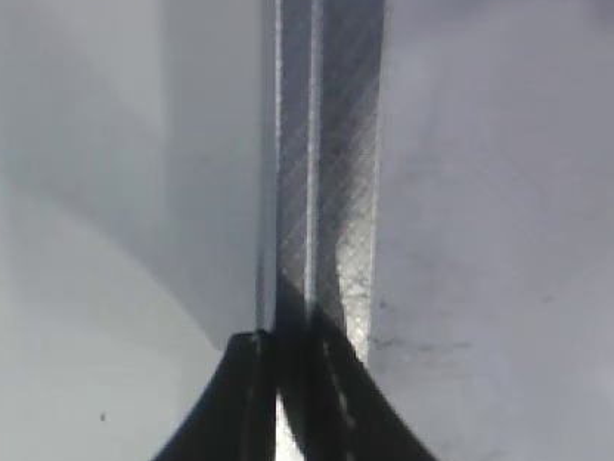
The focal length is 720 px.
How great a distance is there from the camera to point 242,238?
121 millimetres

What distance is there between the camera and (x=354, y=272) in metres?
0.12

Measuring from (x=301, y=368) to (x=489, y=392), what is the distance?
3.5 cm

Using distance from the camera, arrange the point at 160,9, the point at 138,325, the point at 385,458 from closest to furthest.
the point at 385,458
the point at 160,9
the point at 138,325

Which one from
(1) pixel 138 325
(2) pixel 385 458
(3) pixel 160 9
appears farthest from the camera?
(1) pixel 138 325

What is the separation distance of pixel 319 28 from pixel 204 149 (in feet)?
0.09

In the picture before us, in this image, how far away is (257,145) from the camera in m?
0.12

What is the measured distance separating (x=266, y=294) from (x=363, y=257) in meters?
0.02

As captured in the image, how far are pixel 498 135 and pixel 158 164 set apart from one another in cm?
5.4

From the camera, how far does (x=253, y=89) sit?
11.1 cm

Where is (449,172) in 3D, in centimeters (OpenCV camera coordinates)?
(2.3, -0.9, 11.7)

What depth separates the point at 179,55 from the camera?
107 millimetres

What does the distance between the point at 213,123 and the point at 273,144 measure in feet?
0.03

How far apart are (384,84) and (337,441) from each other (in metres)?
0.05

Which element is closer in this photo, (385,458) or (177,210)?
(385,458)

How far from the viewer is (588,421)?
5.50 inches

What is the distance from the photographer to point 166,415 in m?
0.13

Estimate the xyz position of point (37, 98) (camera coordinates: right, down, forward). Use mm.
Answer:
(-40, -20, 107)

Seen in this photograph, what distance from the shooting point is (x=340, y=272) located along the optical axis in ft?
0.40

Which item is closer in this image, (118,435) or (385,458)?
(385,458)

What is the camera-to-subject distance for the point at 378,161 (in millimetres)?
115

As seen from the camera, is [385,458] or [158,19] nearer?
[385,458]

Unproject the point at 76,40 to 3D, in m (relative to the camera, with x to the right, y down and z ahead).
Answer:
(-0.034, -0.028, 0.105)
